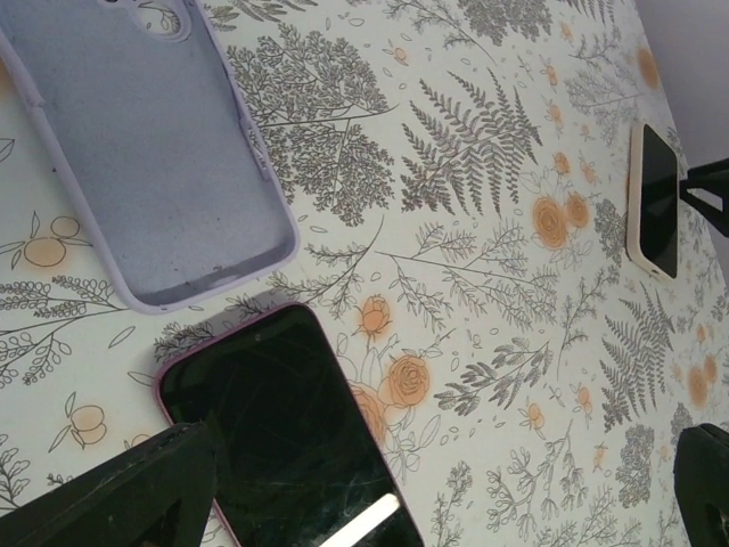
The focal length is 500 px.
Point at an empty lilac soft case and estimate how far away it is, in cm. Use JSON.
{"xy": [145, 148], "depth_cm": 19.9}
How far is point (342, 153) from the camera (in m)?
0.261
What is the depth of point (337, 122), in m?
0.262
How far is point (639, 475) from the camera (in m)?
0.389
